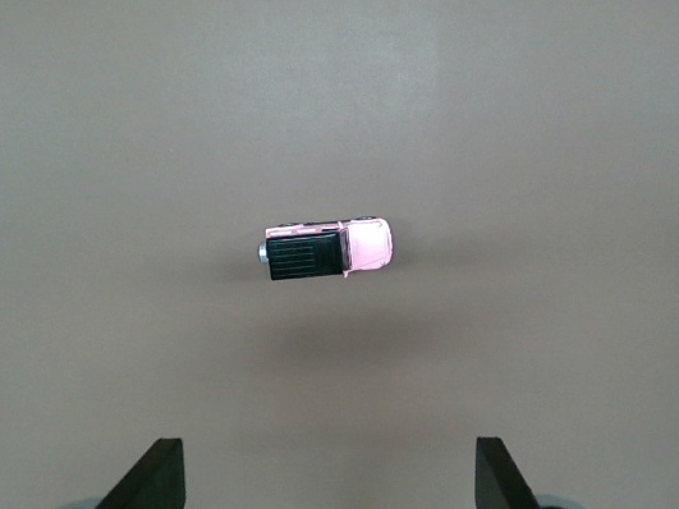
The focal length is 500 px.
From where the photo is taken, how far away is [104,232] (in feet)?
1.746

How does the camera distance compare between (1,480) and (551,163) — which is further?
(1,480)

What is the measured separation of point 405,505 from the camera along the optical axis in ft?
1.925

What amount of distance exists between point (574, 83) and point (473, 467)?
17.30 inches

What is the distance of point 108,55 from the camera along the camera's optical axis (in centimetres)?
49.7

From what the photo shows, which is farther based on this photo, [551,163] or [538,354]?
[538,354]

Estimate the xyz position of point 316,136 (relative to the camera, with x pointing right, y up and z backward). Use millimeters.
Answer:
(-23, 120, -508)

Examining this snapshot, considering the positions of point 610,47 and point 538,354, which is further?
point 538,354

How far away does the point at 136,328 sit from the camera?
1.809 feet

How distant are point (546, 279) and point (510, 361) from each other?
10.1 cm

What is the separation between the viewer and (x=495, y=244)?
0.524m

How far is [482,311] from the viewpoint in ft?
1.765

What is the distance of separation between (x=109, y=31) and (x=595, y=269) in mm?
555

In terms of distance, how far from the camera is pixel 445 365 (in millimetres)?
551

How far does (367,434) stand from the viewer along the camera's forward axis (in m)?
0.569

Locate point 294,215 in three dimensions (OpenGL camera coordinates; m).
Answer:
(-0.046, 0.041, -0.524)

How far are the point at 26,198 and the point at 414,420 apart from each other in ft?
1.584

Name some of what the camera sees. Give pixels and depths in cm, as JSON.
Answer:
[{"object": "jeep", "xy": [329, 248], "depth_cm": 47.5}]
